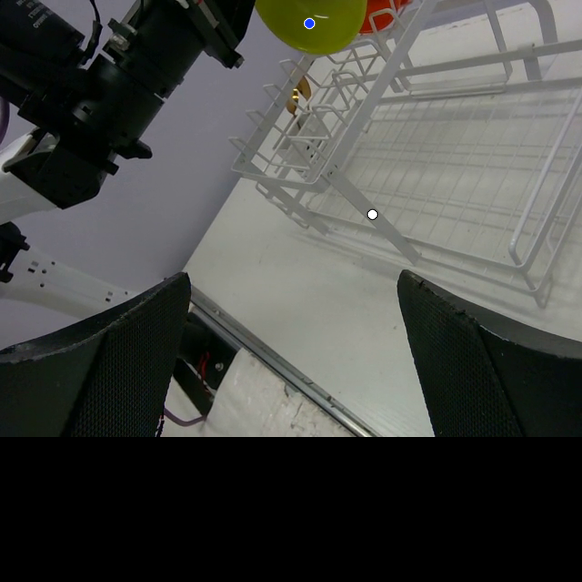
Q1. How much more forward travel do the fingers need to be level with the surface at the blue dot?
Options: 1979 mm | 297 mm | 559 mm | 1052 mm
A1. 297 mm

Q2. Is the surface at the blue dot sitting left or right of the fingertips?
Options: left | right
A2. right

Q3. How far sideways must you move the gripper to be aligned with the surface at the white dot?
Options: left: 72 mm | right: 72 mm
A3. right: 72 mm

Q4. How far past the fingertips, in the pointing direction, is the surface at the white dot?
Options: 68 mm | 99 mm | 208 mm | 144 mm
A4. 144 mm

